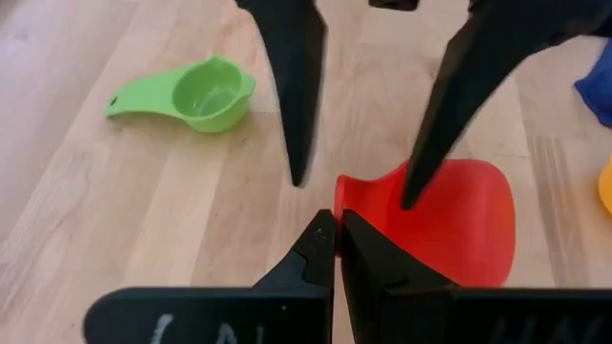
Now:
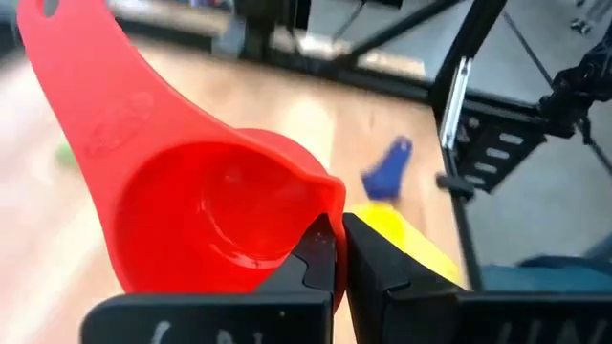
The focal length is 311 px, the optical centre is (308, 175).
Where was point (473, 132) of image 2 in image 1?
out of view
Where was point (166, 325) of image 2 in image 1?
on the gripper
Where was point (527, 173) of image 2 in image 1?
out of view
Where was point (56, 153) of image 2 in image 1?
[111, 117]
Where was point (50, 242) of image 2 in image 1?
[139, 257]
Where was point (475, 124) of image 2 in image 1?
out of view
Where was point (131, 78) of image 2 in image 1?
moved
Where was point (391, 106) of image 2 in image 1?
out of view
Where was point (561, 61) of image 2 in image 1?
out of view
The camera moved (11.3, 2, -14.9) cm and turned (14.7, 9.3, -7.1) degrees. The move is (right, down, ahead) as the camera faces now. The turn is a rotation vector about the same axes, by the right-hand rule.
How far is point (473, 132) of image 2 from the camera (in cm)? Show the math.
In image 1: out of view, so can't triangulate
Depth ≈ 63.9 cm
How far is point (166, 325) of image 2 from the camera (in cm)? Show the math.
In image 1: it moves with the camera, so can't triangulate
Depth ≈ 3.6 cm
